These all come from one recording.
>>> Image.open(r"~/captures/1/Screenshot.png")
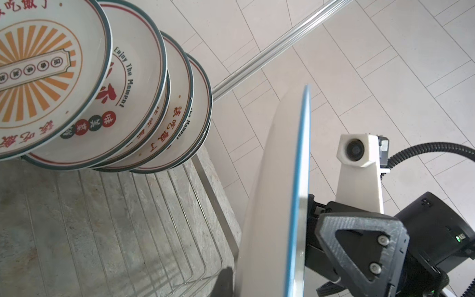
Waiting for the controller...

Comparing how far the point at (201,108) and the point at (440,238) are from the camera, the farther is the point at (201,108).
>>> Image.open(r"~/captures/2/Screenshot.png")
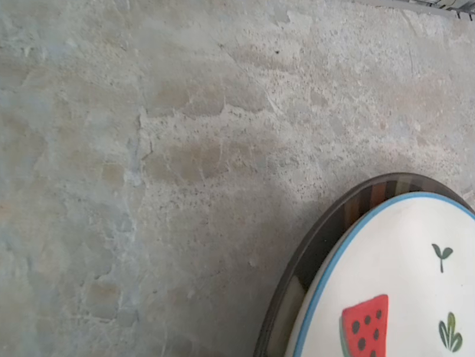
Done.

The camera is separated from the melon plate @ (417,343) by 16.8 cm.
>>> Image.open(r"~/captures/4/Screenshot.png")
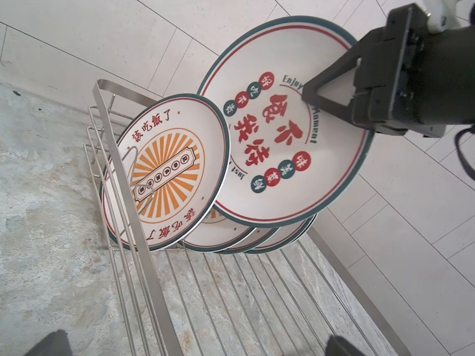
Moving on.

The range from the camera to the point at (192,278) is 35.4 cm.
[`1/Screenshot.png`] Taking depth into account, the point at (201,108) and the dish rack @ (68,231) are 22.6 cm apart.
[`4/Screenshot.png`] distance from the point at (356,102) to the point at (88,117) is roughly 43.4 cm
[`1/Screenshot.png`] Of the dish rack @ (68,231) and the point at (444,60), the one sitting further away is the point at (444,60).
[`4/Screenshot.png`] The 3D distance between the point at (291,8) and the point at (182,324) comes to 58.1 cm.
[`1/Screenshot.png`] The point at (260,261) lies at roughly 6.6 cm from the camera.
